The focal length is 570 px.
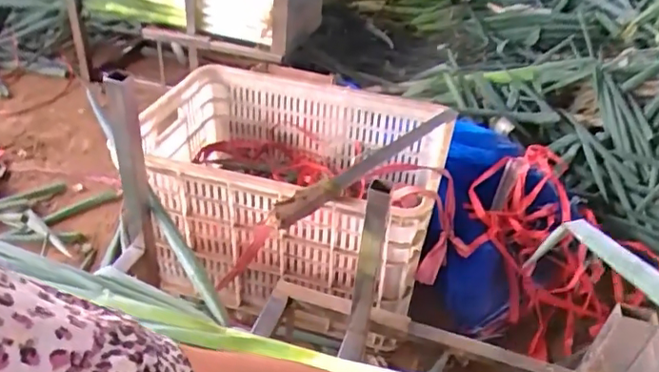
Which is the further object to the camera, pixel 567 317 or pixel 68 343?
pixel 567 317

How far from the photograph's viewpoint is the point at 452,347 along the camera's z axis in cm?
76.7

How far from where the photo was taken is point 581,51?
168.4 centimetres

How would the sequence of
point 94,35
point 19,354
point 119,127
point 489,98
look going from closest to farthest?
point 19,354, point 119,127, point 489,98, point 94,35

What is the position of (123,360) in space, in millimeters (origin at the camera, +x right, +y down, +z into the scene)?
(-78, 66, 214)

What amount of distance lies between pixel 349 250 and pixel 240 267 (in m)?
0.21

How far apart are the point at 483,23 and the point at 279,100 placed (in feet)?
3.34

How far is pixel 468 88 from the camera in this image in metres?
1.45

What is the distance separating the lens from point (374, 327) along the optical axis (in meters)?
0.79

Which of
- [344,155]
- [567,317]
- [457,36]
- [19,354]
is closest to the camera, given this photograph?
[19,354]

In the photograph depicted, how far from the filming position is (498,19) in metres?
1.88

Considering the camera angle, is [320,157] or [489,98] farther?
[489,98]

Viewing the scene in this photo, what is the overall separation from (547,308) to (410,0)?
3.754 ft

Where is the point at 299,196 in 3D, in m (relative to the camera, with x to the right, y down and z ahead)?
(-0.040, 0.013, 0.751)

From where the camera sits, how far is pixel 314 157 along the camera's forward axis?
1.18 meters

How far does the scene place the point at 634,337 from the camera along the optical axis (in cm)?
61.7

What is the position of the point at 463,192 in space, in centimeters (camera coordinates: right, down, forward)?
(27.9, 1.3, 117.9)

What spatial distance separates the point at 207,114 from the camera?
1.19m

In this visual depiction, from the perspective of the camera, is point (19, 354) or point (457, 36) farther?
point (457, 36)

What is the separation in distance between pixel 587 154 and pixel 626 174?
0.10 meters

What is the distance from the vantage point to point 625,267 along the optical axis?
24.28 inches

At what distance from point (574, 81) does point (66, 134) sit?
52.78 inches

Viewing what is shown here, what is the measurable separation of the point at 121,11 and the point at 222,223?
35.26 inches
